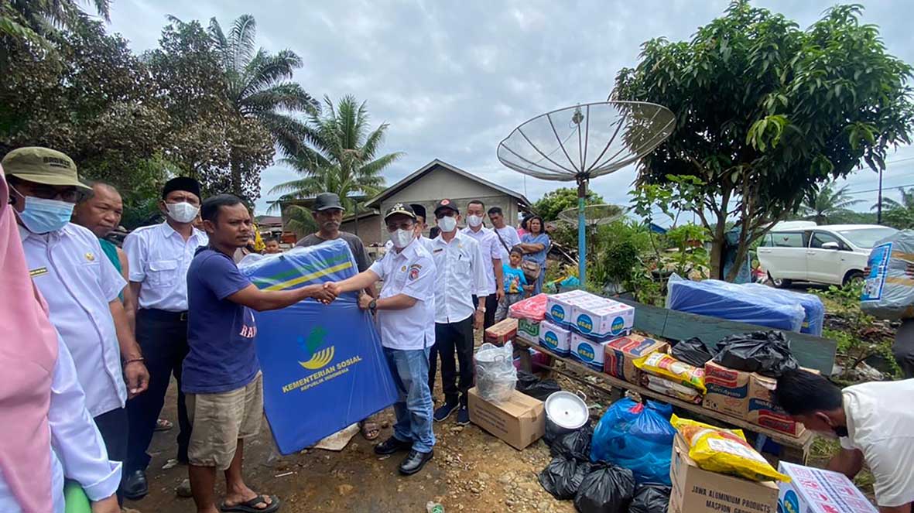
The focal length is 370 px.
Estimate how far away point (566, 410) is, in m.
2.90
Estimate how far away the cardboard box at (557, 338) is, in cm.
335.4
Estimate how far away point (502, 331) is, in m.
3.73
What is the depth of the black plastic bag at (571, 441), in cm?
255.7
